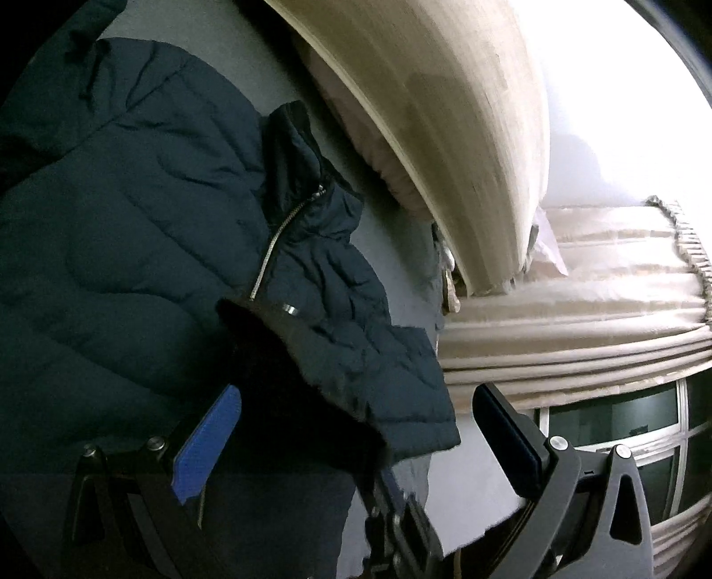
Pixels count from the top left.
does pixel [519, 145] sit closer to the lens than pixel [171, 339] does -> no
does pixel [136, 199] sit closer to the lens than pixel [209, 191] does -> yes
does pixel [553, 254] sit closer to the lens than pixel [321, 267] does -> no
